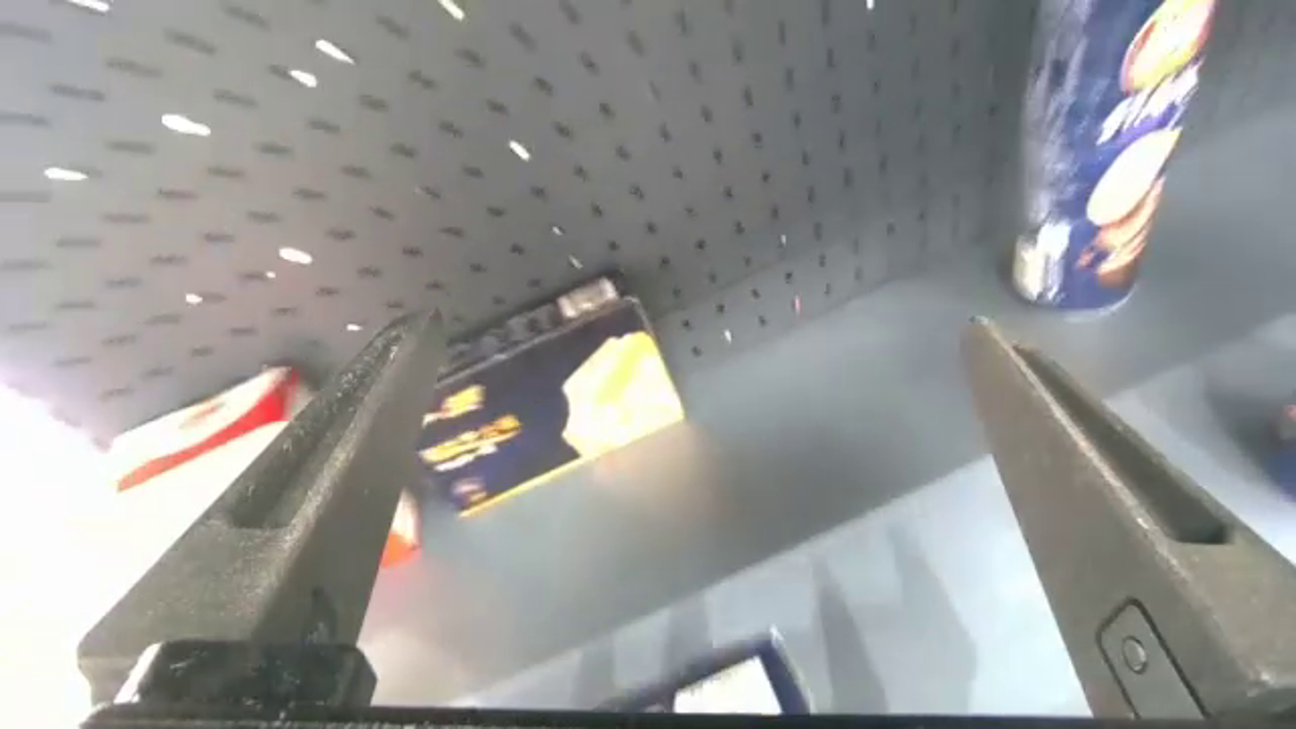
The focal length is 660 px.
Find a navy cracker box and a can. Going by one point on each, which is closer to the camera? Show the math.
Navy cracker box: pixel (555, 387), depth ~ 36.8 cm
Can: pixel (1118, 47), depth ~ 28.2 cm
Depths: 28.2 < 36.8
Answer: can
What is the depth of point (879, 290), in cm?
45.0
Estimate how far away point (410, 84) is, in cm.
28.2
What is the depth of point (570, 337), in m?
0.35
